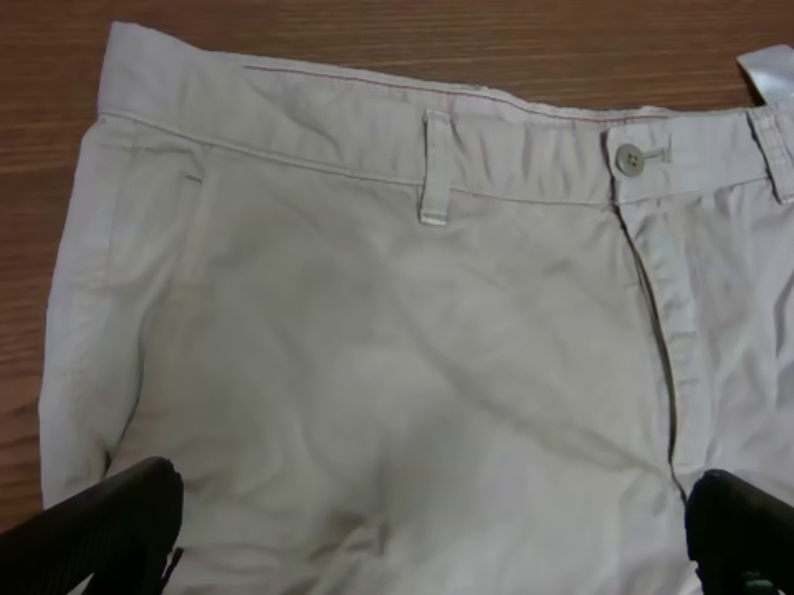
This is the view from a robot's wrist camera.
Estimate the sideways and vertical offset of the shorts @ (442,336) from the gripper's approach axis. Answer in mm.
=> right 2mm / down 53mm
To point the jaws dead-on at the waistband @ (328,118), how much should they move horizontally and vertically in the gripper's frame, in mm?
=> left 53mm / up 37mm
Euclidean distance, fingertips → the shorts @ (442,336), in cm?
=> roughly 15.4cm
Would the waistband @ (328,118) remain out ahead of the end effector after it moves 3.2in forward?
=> yep
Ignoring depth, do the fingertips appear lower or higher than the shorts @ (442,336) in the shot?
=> lower
